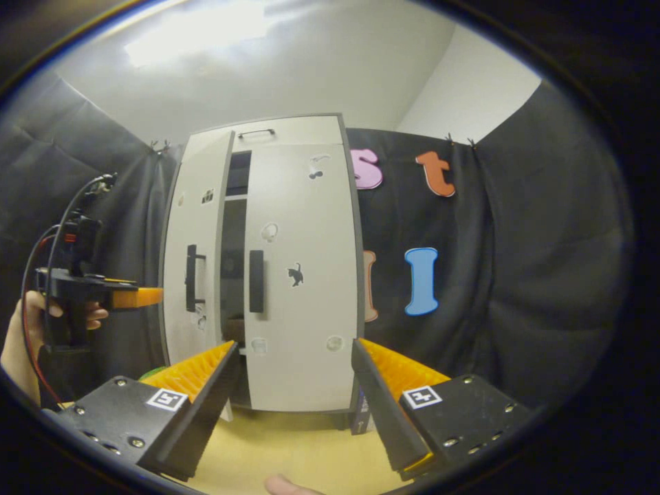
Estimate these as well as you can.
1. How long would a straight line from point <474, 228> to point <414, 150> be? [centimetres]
around 52.3 centimetres
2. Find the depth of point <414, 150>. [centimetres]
around 97.1 centimetres
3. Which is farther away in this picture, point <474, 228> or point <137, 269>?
point <474, 228>
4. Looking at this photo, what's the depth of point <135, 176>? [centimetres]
around 67.4 centimetres
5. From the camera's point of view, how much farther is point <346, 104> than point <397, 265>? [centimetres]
around 76.8 centimetres
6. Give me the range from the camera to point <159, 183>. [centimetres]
around 77.2 centimetres
